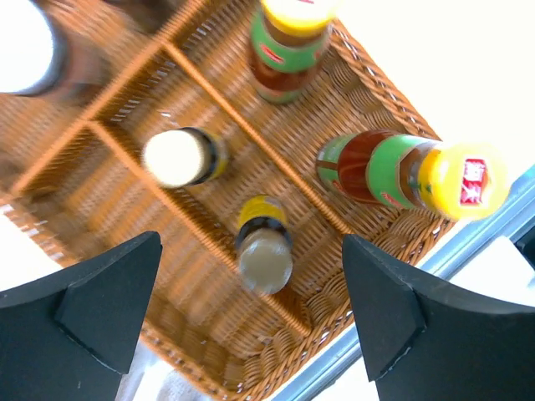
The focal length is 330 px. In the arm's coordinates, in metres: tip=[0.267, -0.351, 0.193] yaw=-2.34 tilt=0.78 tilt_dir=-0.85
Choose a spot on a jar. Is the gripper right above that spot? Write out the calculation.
Jar: pixel (185, 156)
Spot straight below the gripper: (246, 218)
Gap right in the picture ≈ -0.030 m
Gap up in the picture ≈ 0.039 m
Picture right, in the arm's axes = (cos(yaw), sin(yaw)) = (cos(-2.34), sin(-2.34)) = (-0.696, -0.718)
Picture up, in the arm's axes = (-sin(yaw), cos(yaw)) = (0.718, -0.696)
Move = gap right × picture right + gap up × picture up = -0.030 × (-0.696, -0.718) + 0.039 × (0.718, -0.696) = (0.049, -0.006) m
Goal = tip + move = (0.267, -0.351) + (0.049, -0.006) = (0.316, -0.357) m
Length of the move = √(0.049² + (-0.006)²) = 0.049 m
Lined up (within 0.02 m)? 0.049 ≥ 0.02, so no
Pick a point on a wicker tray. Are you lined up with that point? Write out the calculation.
Wicker tray: pixel (80, 194)
Spot straight below the gripper: (246, 218)
Gap right in the picture ≈ -0.155 m
Gap up in the picture ≈ 0.010 m
Picture right, in the arm's axes = (cos(yaw), sin(yaw)) = (cos(-2.34), sin(-2.34)) = (-0.696, -0.718)
Picture up, in the arm's axes = (-sin(yaw), cos(yaw)) = (0.718, -0.696)
Move = gap right × picture right + gap up × picture up = -0.155 × (-0.696, -0.718) + 0.010 × (0.718, -0.696) = (0.115, 0.104) m
Goal = tip + move = (0.267, -0.351) + (0.115, 0.104) = (0.382, -0.247) m
Length of the move = √(0.115² + 0.104²) = 0.155 m
Lined up (within 0.02 m)? 0.155 ≥ 0.02, so no
